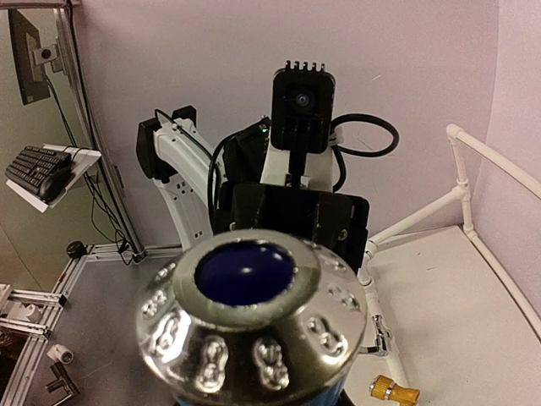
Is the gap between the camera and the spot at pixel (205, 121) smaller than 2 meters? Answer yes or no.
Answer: yes
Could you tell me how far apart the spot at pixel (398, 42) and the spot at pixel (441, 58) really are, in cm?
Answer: 12.9 centimeters
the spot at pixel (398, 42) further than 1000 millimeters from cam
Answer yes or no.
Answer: no
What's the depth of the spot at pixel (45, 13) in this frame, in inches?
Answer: 17.8 inches
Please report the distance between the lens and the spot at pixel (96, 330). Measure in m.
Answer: 0.611 meters
